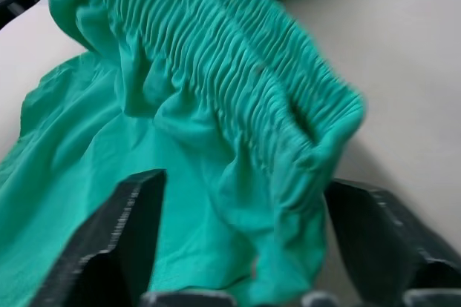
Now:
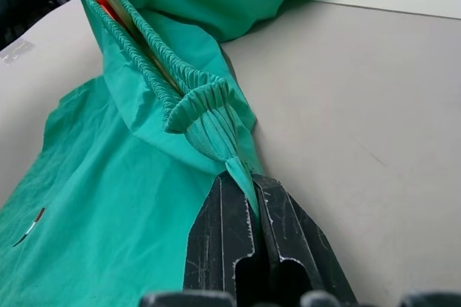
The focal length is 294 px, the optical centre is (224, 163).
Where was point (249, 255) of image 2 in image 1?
on the gripper
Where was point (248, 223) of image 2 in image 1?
on the gripper
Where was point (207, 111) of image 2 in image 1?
moved
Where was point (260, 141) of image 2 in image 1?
[358, 141]
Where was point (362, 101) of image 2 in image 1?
out of view
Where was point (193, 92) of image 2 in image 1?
moved
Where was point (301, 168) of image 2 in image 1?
[443, 175]
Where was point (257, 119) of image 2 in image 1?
hidden
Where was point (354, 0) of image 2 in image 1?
out of view
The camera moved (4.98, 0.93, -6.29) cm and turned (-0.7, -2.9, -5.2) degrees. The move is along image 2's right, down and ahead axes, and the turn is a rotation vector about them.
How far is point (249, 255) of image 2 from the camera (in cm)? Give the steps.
Match in image 1: it moves with the camera, so can't triangulate
Depth ~ 5.7 cm
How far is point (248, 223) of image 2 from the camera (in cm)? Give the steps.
Match in image 1: it moves with the camera, so can't triangulate
Depth ~ 6.4 cm
